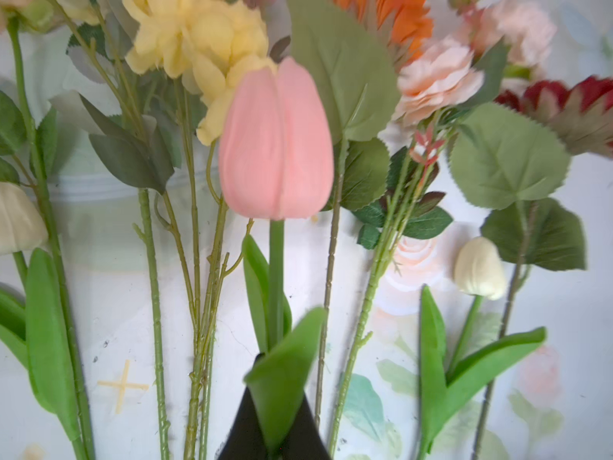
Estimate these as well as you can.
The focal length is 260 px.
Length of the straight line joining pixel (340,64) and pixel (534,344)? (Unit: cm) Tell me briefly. Roughly 22.7 centimetres in a straight line.
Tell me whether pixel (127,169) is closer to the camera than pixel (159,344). Yes.
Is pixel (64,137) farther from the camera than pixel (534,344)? No.
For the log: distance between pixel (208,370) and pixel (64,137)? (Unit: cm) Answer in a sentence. It's about 19.3 centimetres.
